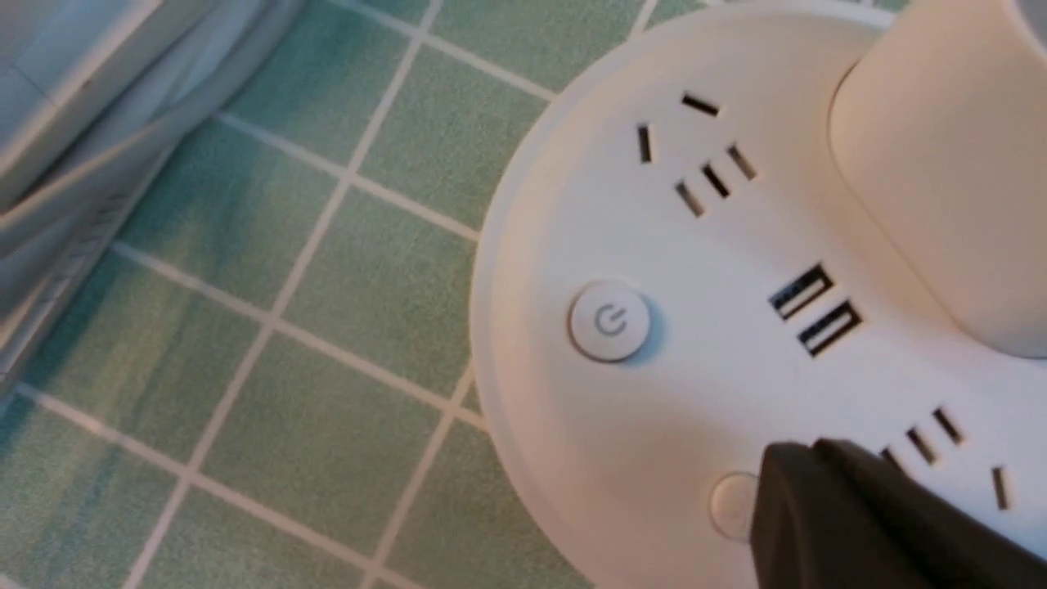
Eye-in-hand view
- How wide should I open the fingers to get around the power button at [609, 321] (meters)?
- approx. 0.016 meters
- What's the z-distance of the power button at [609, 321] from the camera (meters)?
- approx. 0.141 meters
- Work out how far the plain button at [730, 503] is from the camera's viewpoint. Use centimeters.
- approx. 13.7 centimeters
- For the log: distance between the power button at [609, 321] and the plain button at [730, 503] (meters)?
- approx. 0.040 meters
